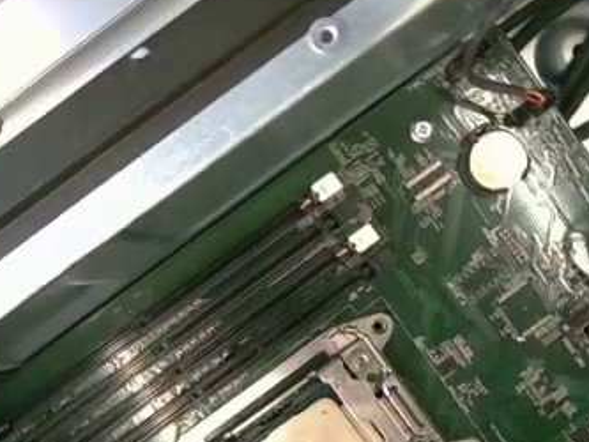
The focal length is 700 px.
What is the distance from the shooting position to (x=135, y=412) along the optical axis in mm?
245

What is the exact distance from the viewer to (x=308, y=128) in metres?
0.221

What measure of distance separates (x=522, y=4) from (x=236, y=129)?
0.674ft

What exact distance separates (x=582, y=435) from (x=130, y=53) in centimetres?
22.0

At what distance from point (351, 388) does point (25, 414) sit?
0.378 feet

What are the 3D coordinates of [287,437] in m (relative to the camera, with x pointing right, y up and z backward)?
(-0.002, -0.075, -0.237)

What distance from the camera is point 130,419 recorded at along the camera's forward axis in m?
0.244

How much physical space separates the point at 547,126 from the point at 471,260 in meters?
0.055

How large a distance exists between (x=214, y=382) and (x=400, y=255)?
0.080m

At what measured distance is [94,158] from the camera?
0.099 metres

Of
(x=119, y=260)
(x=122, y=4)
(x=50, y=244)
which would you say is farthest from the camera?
(x=122, y=4)

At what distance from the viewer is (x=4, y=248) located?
0.321 feet

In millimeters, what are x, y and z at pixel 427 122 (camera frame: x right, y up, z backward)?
(47, 34, -249)

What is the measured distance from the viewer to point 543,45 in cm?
27.0

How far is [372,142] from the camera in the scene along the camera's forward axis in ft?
0.825

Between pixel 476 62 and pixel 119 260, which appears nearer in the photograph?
pixel 119 260

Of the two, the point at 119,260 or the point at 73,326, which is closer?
the point at 119,260

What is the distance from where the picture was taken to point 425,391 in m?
0.247

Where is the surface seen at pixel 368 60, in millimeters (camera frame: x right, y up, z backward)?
(11, 23, -104)

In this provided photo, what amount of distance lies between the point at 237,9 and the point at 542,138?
0.181 meters

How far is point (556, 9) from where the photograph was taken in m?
0.269

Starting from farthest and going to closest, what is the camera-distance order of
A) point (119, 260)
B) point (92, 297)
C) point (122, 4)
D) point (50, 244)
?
point (122, 4)
point (92, 297)
point (119, 260)
point (50, 244)

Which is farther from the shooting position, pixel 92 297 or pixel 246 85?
pixel 92 297
